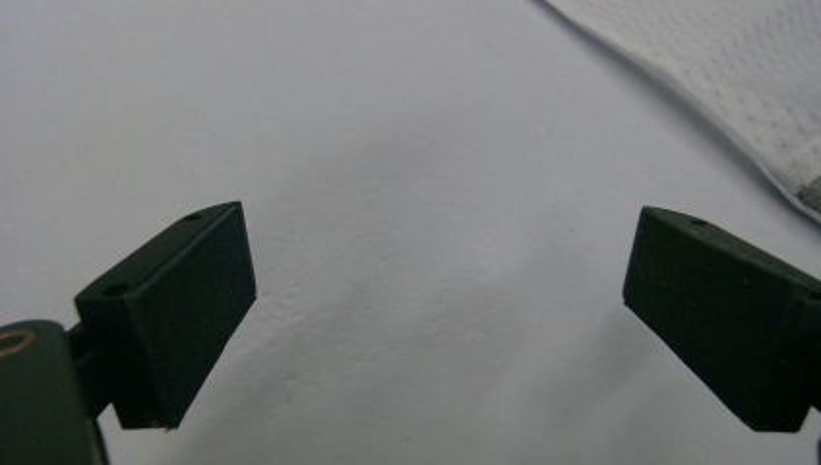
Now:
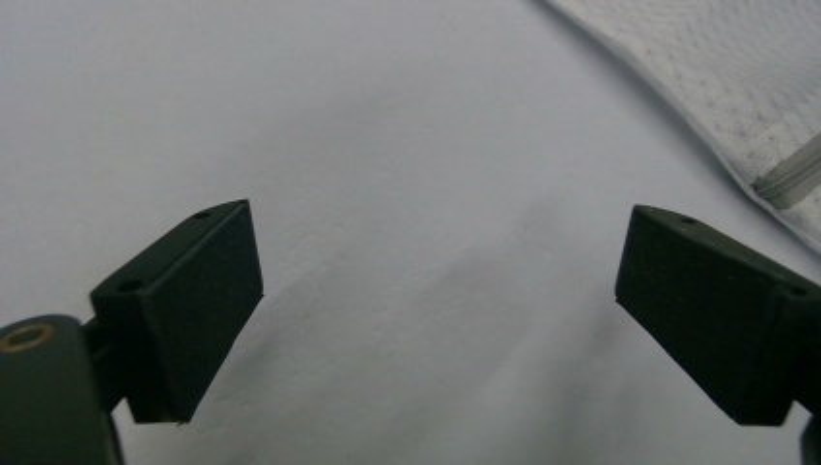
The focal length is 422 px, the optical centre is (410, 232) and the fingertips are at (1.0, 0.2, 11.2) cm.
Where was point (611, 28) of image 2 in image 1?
[648, 52]
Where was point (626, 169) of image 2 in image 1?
[665, 181]
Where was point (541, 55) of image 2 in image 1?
[579, 78]
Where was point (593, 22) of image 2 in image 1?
[631, 47]
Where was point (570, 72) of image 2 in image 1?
[608, 93]
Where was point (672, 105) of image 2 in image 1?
[711, 121]
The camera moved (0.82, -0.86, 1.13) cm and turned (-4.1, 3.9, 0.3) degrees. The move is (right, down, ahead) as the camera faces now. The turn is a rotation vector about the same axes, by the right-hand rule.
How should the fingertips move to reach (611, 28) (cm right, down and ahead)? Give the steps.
Same point in image 1: (648, 52)
Lens distortion: small
Without the rotation = (648, 52) rotated by (4.1, -3.9, -0.3) degrees = (618, 21)
Parallax in x = 618 - 611 = 7 px, too small to triangulate
Estimated depth ~ 17.0 cm
Right of the camera = (x - centre x) * depth / focal length = (611 - 410) * 17.0 / 422 = 8.1 cm
Down from the camera = (y - centre y) * depth / focal length = (28 - 232) * 17.0 / 422 = -8.2 cm
From the fingertips = (right, down, depth) - fingertips = (8.1, -8.2, 17.0) - (1.0, 0.2, 11.2) = (7.1, -8.4, 5.8) cm
Would the fingertips close on that exact spot? no
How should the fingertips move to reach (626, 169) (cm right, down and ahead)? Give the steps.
Same point in image 1: (665, 181)
Lens distortion: small
Without the rotation = (665, 181) rotated by (4.1, -3.9, -0.3) degrees = (629, 151)
Parallax in y = 151 - 169 = -18 px
Pixels from centre = 151 - 232 = -81 px
Depth = (focal length * move down - pixels from centre * move ahead) / parallax = (422 * (-0.86) - (-81) * 1.13) / (-18) = (-362.92 - (-91.53)) / (-18) = -271.39 / (-18) = 15.1 cm
Right of the camera = (x - centre x) * depth / focal length = (626 - 410) * 15.1 / 422 = 7.7 cm
Down from the camera = (y - centre y) * depth / focal length = (169 - 232) * 15.1 / 422 = -2.3 cm
From the fingertips = (right, down, depth) - fingertips = (7.7, -2.3, 15.1) - (1.0, 0.2, 11.2) = (6.7, -2.5, 3.9) cm
Would the fingertips close on that exact spot? no
